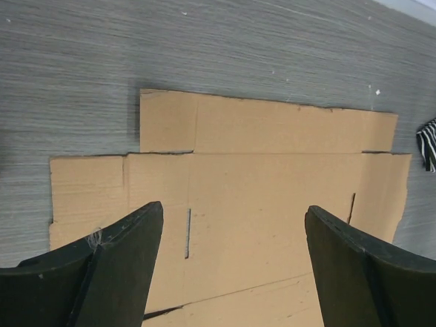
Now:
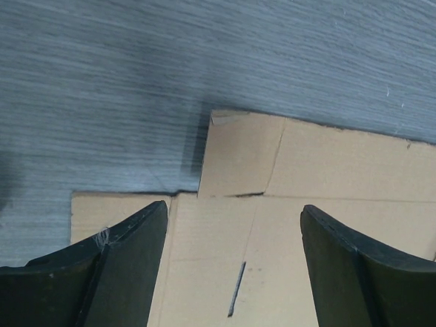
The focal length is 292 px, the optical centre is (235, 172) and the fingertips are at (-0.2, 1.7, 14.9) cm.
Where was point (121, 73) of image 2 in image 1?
[75, 71]
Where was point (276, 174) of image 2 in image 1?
[200, 136]
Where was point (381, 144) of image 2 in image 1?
[277, 108]
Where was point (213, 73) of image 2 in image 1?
[139, 67]
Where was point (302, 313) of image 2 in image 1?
[248, 254]
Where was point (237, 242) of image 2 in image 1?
[180, 192]
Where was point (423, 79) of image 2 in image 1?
[298, 60]
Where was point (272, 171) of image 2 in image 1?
[196, 134]
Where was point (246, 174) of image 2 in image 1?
[176, 137]
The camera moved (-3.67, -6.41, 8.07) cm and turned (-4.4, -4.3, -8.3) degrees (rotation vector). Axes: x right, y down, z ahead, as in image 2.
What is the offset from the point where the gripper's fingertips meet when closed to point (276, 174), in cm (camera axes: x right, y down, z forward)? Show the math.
In image 1: (200, 136)
Lens distortion: small
Corrected for the turn = (200, 136) rotated by (4.4, 4.3, 8.3) degrees = (229, 110)
Parallax in y = 110 - 174 = -64 px
Pixels from centre = 110 - 172 = -62 px
Depth = (focal length * move down - pixels from centre * move ahead) / parallax = (292 * (-6.41) - (-62) * 8.07) / (-64) = (-1871.72 - (-500.34)) / (-64) = -1371.38 / (-64) = 21.4 cm
Right of the camera = (x - centre x) * depth / focal length = (276 - 235) * 21.4 / 292 = 3.0 cm
Down from the camera = (y - centre y) * depth / focal length = (174 - 172) * 21.4 / 292 = 0.1 cm
Offset = (right, down, depth) - fingertips = (3.0, 0.1, 21.4) - (-0.2, 1.7, 14.9) = (3.2, -1.6, 6.5) cm
Between the fingers? no
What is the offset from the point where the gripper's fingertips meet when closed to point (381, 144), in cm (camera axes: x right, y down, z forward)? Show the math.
In image 1: (277, 108)
Lens distortion: small
Corrected for the turn = (277, 108) rotated by (4.4, 4.3, 8.3) degrees = (311, 92)
Parallax in x = 311 - 381 = -70 px
Pixels from centre = 311 - 235 = 76 px
Depth = (focal length * move right - pixels from centre * move ahead) / parallax = (292 * (-3.67) - 76 * 8.07) / (-70) = (-1071.64 - 613.32) / (-70) = -1684.96 / (-70) = 24.1 cm
Right of the camera: about 12.3 cm
Down from the camera: about -2.4 cm
Offset = (right, down, depth) - fingertips = (12.3, -2.4, 24.1) - (-0.2, 1.7, 14.9) = (12.5, -4.1, 9.2) cm
Between the fingers? no
